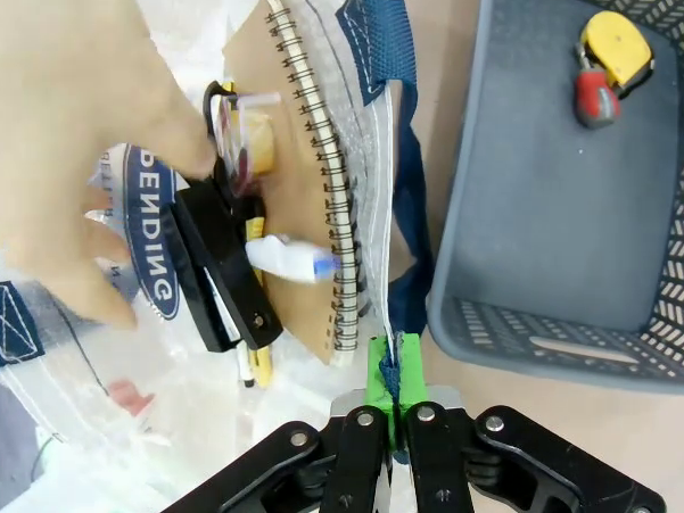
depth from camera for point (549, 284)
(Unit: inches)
13.2 inches.
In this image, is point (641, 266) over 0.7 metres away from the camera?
No
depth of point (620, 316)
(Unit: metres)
It's about 0.333 metres away.
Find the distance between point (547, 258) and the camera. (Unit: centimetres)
The camera is 33.5 centimetres from point (547, 258).
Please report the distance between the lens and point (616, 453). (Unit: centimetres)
About 34.1 centimetres from the camera.
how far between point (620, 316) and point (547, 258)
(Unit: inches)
Roughly 4.1 inches in a straight line.
